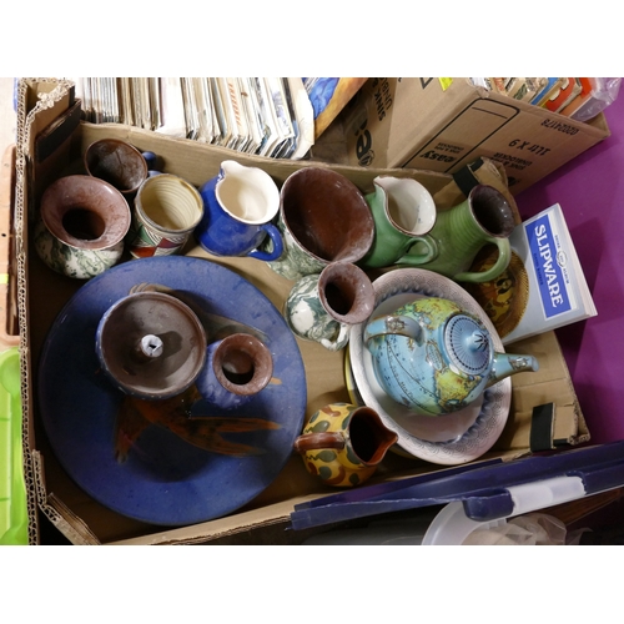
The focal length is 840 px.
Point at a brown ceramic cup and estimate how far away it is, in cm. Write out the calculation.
Pixel: (321, 222)
Endpoints: (297, 278), (337, 172)
Size in the image = √((337 − 297)² + (278 − 172)²) = 113 px
Real size ≈ 14.9 cm
Distance = focal length × real size ÷ size in the image = 840 × 14.9 ÷ 113 = 110.8 cm
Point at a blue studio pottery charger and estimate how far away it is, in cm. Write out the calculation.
Pixel: (155, 446)
Endpoints: (48, 336), (285, 463)
Size in the image = √((285 − 48)² + (463 − 336)²) = 269 px
Real size ≈ 32.1 cm
Distance = focal length × real size ÷ size in the image = 840 × 32.1 ÷ 269 = 100.2 cm
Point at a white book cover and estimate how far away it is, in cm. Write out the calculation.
Pixel: (536, 281)
Endpoints: (509, 343), (562, 210)
Size in the image = √((562 − 509)² + (343 − 210)²) = 143 px
Real size ≈ 20.2 cm
Distance = focal length × real size ÷ size in the image = 840 × 20.2 ÷ 143 = 118.7 cm
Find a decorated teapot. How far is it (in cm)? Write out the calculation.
Pixel: (437, 356)
Endpoints: (365, 342), (536, 370)
Size in the image = √((536 − 365)² + (370 − 342)²) = 173 px
Real size ≈ 21.1 cm
Distance = focal length × real size ÷ size in the image = 840 × 21.1 ÷ 173 = 102.5 cm
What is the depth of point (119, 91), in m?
1.050
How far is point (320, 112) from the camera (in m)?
1.159
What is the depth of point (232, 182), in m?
1.093
